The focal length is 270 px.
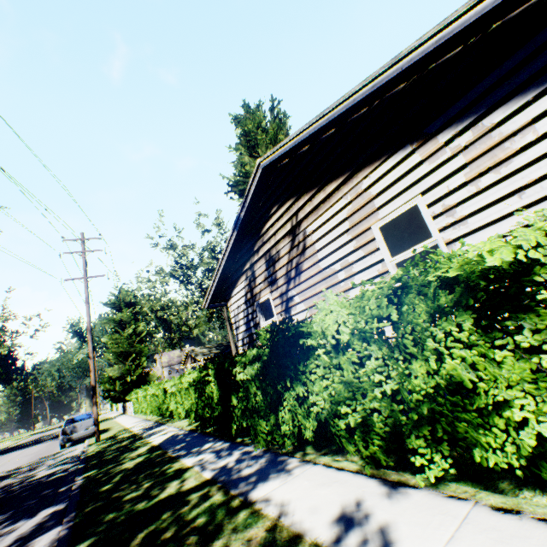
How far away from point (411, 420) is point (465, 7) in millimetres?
5002

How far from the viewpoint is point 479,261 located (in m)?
2.50

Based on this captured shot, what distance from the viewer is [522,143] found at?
3453 millimetres

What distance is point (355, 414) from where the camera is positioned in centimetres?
358

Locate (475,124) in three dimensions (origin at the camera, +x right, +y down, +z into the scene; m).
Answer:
(2.84, -2.10, 3.85)

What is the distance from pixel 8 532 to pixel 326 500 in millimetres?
6477

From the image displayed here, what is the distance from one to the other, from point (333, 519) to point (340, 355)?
177cm

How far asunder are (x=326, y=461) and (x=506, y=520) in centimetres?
234

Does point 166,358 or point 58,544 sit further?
point 166,358

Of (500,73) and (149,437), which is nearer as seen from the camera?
(500,73)

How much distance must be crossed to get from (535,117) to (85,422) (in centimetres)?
2218

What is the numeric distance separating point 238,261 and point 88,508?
23.7 ft

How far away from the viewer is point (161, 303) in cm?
6128

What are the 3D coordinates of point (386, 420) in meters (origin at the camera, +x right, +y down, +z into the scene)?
(1.42, 1.84, 3.43)

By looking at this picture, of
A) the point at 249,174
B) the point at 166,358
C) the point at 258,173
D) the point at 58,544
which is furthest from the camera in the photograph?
the point at 166,358

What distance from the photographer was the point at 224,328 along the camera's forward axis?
66.8 meters

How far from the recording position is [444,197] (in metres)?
4.23

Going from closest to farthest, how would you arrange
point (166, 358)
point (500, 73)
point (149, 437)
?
point (500, 73) → point (149, 437) → point (166, 358)

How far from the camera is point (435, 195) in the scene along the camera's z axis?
4336 mm

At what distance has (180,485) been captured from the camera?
4.73m

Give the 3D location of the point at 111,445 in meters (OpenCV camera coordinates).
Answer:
(-6.69, 7.11, 11.29)

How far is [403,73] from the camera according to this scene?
4188mm

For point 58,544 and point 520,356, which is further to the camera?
point 58,544
